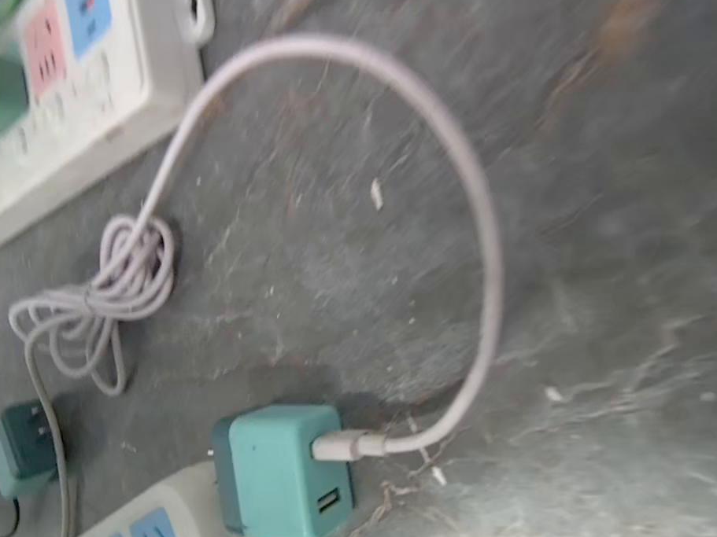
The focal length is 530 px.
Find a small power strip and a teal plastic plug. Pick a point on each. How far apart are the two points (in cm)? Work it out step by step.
Small power strip: at (107, 33), depth ≈ 21.2 cm
Teal plastic plug: at (286, 494), depth ≈ 17.9 cm
Difference across the image ≈ 18.0 cm
Depth difference = 21.2 - 17.9 = 3.3 cm
Straight-line distance = √(difference across the image² + depth difference²) = √(18.0² + 3.3²) = 18.3 cm
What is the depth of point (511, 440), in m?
0.157
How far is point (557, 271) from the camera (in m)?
0.146
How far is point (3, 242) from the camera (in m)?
0.362
